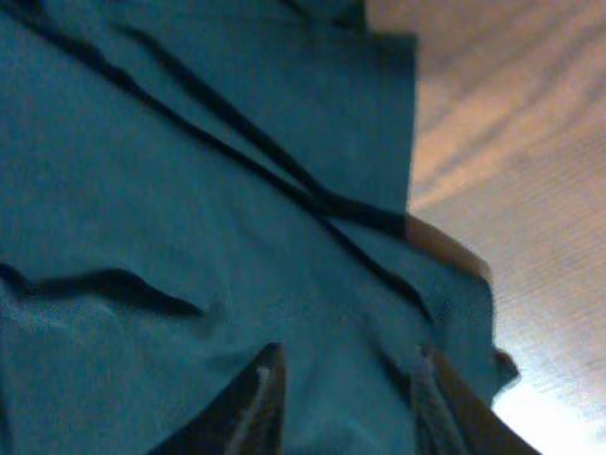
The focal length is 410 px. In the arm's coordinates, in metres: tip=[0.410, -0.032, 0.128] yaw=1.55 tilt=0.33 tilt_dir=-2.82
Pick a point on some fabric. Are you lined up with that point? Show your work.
Fabric: pixel (147, 260)
Spot straight below the gripper: (378, 260)
Error right in the image ≈ -0.139 m
Error up in the image ≈ -0.005 m
Image right, in the arm's axes = (cos(yaw), sin(yaw)) = (cos(1.55), sin(1.55)) = (0.021, 1.000)
Image up, in the arm's axes = (-sin(yaw), cos(yaw)) = (-1.000, 0.021)
Move = error right * image right + error up * image up = -0.139 * (0.021, 1.000) + (-0.005) * (-1.000, 0.021) = (0.002, -0.139) m
New position = tip + move = (0.410, -0.032) + (0.002, -0.139) = (0.412, -0.171) m
Length of the move = sqrt(0.002^2 + (-0.139)^2) = 0.139 m
Lined up (within 0.02 m)? 0.139 >= 0.02, so no
